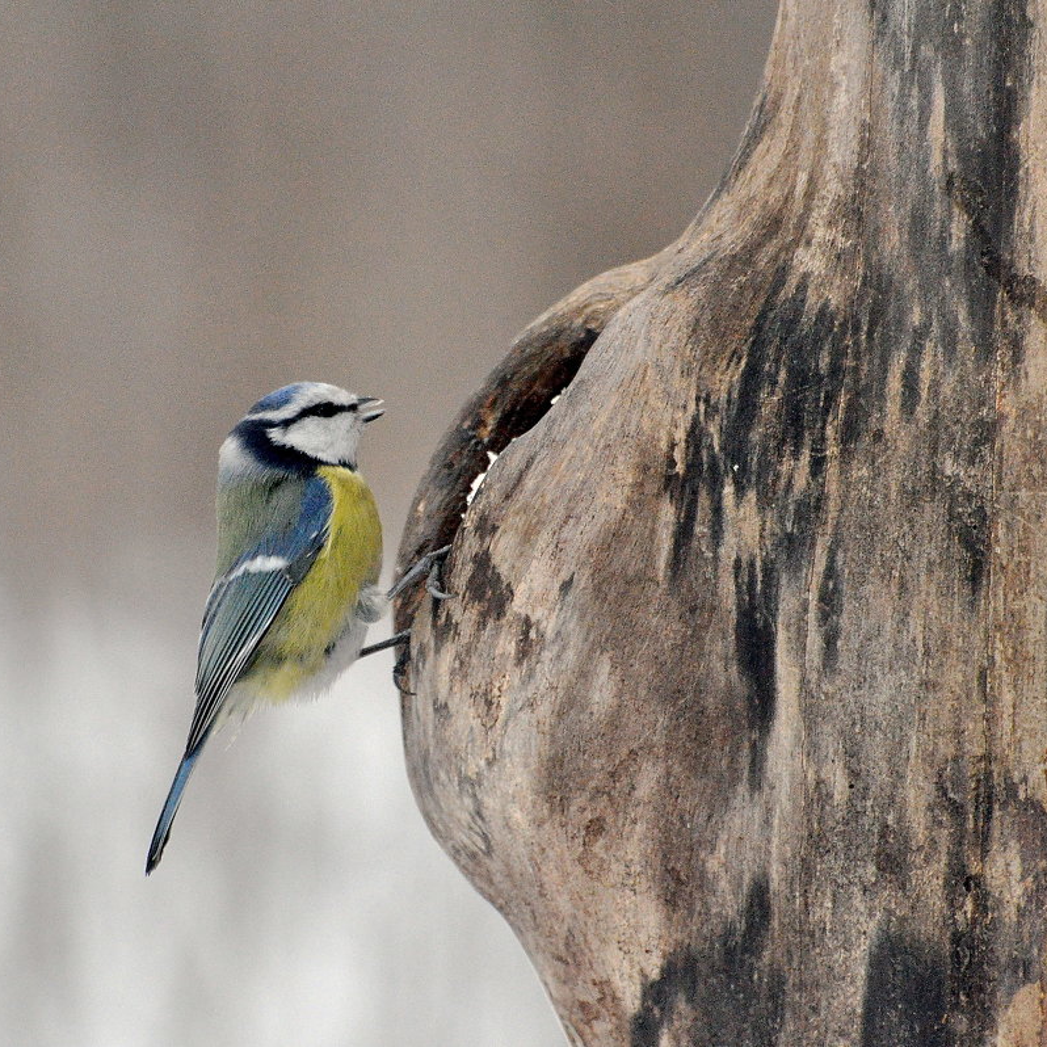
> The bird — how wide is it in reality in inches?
1.4
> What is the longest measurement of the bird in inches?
4.2
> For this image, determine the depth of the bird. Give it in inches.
15.5
